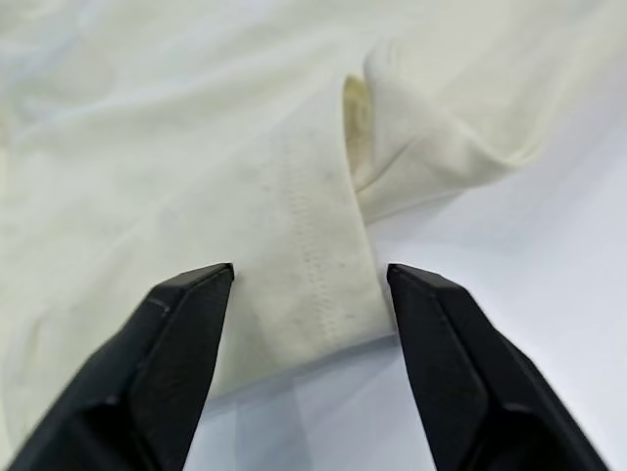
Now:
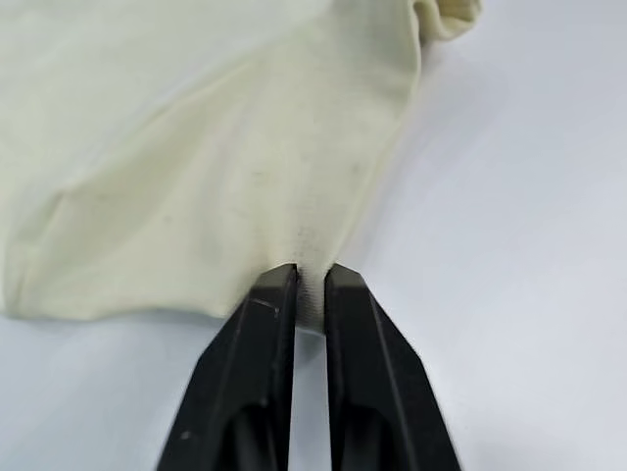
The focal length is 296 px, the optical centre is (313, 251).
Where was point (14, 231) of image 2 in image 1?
[20, 343]
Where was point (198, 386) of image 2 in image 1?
on the gripper
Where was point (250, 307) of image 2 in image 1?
on the gripper
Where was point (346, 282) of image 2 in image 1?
on the gripper
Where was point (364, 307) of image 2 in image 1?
on the gripper
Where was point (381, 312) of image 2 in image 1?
on the gripper
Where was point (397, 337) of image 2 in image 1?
on the gripper
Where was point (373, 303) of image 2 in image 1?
on the gripper
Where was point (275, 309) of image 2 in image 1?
on the gripper
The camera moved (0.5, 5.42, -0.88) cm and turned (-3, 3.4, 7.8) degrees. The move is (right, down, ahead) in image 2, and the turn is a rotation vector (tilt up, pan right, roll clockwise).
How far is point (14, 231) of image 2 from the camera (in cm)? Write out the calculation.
Match in image 1: (20, 343)
Lens distortion: small
Corrected for the turn = (20, 343) rotated by (3, -3.4, -7.8) degrees = (4, 373)
Parallax in y = 373 - 231 = 142 px
Pixels from centre = 373 - 251 = 122 px
Depth = (focal length · move down - pixels from centre · move ahead) / parallax = (296 · 5.42 - 122 · (-0.88)) / 142 = (1604.32 - (-107.36)) / 142 = 1711.68 / 142 = 12.1 cm
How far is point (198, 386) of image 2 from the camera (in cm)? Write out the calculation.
Match in image 1: it moves with the camera, so can't triangulate
Depth by eye ≈ 5.9 cm
